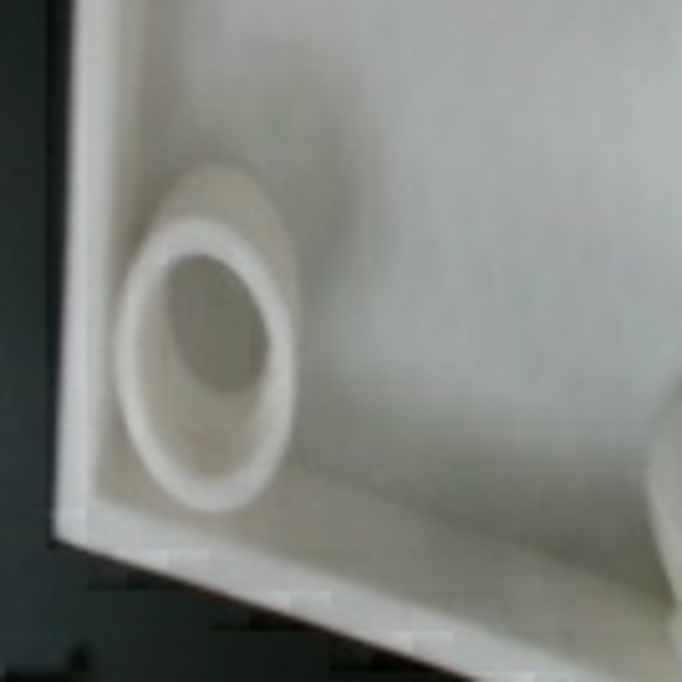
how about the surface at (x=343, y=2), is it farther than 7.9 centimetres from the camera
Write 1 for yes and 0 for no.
1
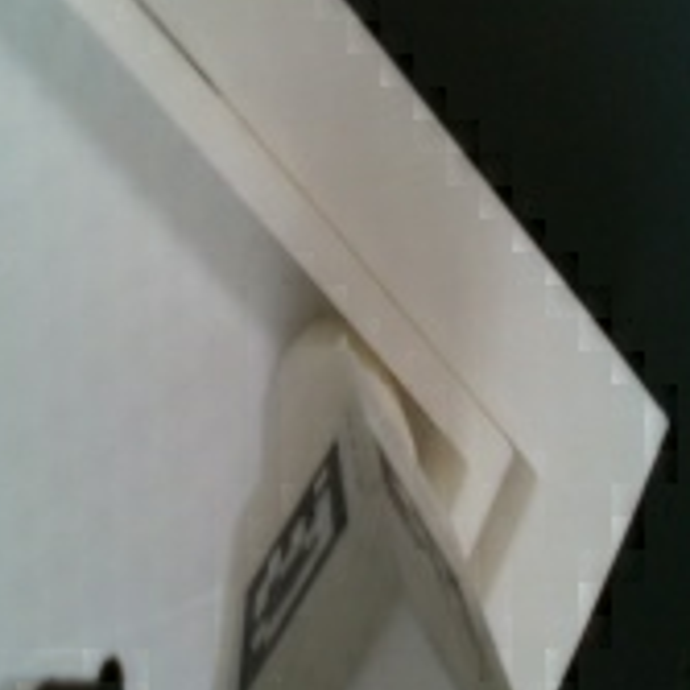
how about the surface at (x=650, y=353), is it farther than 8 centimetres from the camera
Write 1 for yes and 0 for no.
1
